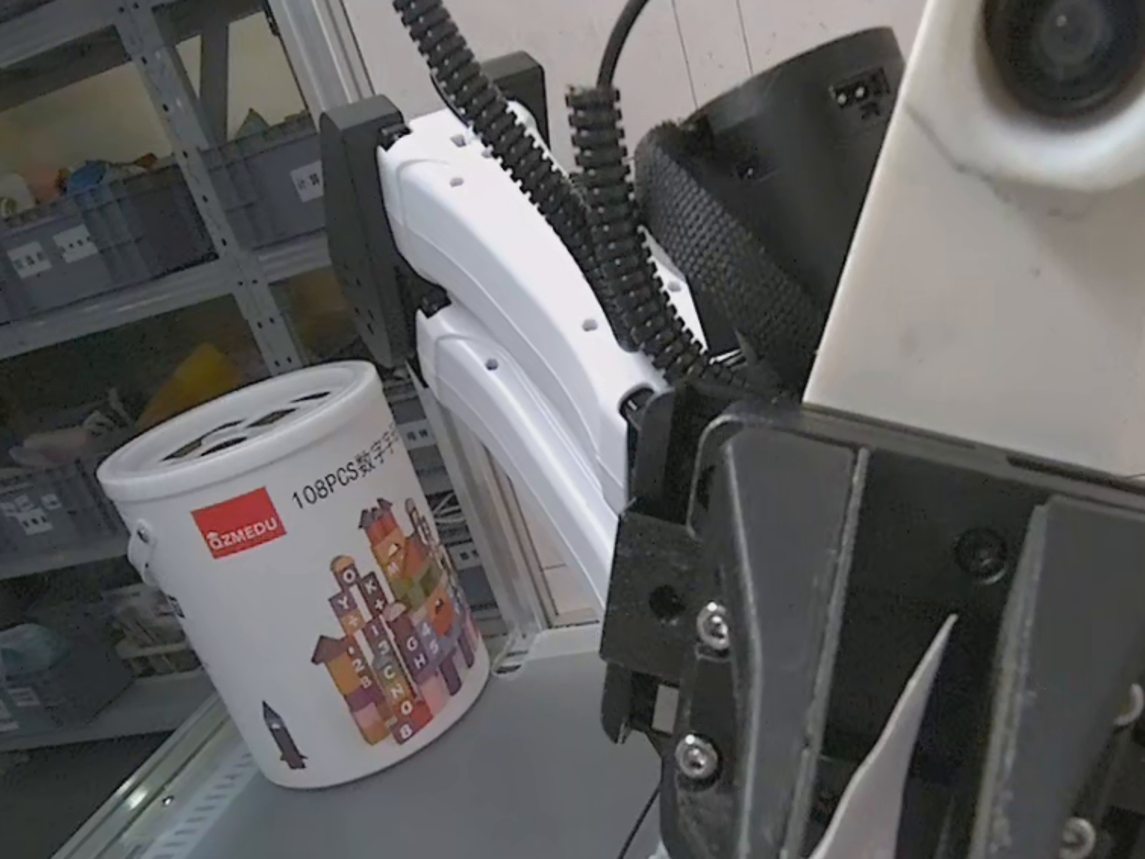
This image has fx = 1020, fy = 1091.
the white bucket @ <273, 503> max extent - 27 cm
